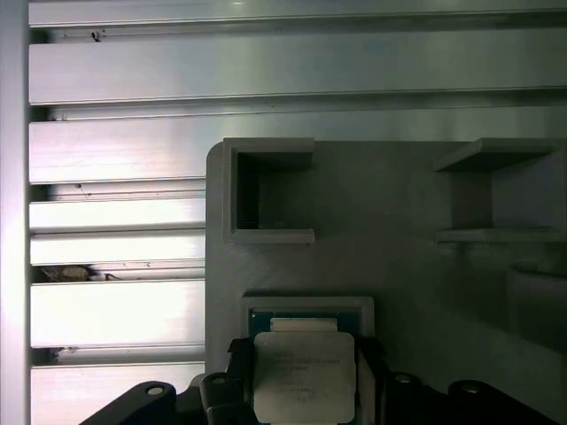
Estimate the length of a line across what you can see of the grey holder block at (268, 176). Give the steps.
Real size: about 3.8 cm
Endpoints: (268, 138), (268, 243)
Size in pixels = 243 - 138 = 105 px
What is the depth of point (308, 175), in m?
0.165
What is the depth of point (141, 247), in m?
0.170
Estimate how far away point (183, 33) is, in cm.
17.5
